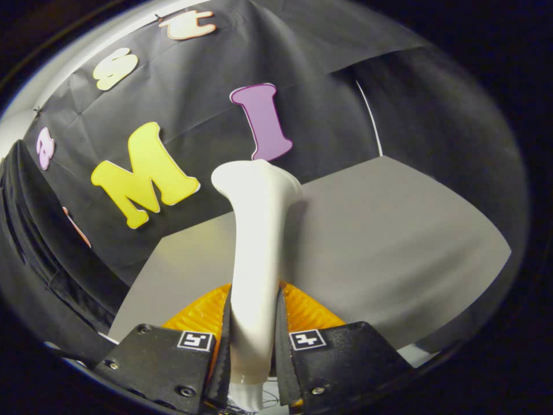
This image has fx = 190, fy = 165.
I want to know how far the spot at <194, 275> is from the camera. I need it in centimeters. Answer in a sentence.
The range from the camera to the spot at <194, 275> is 19.6 cm.

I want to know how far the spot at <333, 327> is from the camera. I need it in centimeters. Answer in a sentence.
The range from the camera to the spot at <333, 327> is 6.9 cm.

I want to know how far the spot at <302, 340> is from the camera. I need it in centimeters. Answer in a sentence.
The range from the camera to the spot at <302, 340> is 6.1 cm.

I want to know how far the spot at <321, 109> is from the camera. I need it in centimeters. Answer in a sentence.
The range from the camera to the spot at <321, 109> is 46.9 cm.

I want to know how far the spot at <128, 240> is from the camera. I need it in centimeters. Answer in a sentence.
The range from the camera to the spot at <128, 240> is 58.7 cm.

